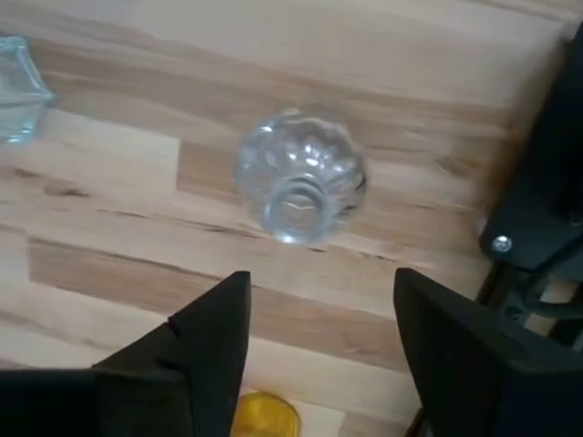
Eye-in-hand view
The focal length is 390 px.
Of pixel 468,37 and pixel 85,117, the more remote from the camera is pixel 85,117.
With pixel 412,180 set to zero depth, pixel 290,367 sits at 2.7 inches.
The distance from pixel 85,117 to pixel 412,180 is 7.7 inches.
